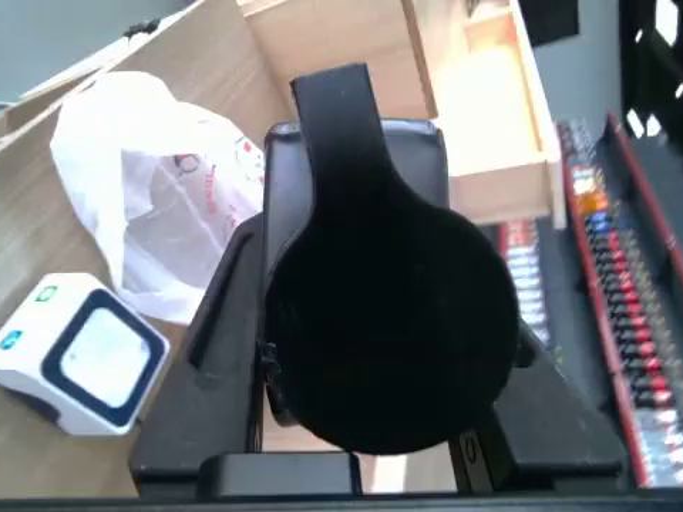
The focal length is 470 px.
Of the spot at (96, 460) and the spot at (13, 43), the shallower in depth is the spot at (96, 460).
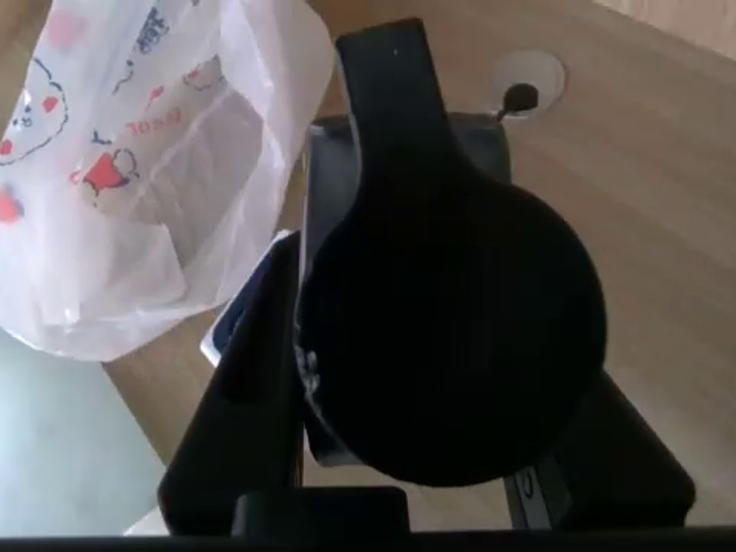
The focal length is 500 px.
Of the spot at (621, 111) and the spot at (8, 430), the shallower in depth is the spot at (621, 111).
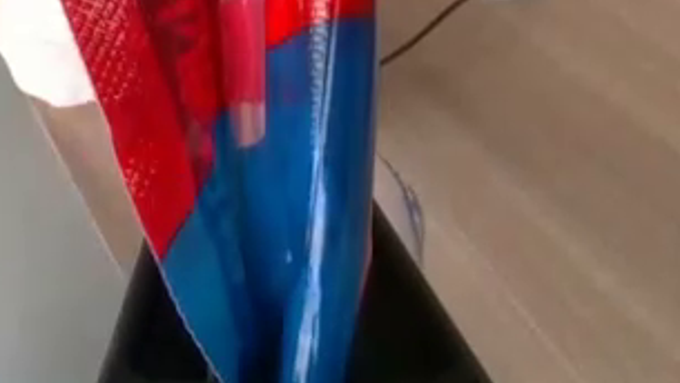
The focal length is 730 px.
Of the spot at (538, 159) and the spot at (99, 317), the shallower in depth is the spot at (538, 159).
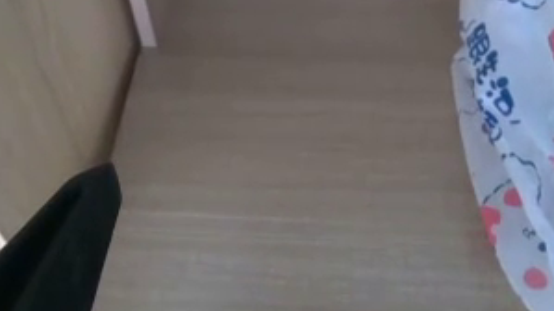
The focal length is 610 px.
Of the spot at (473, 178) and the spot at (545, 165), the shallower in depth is the spot at (545, 165).
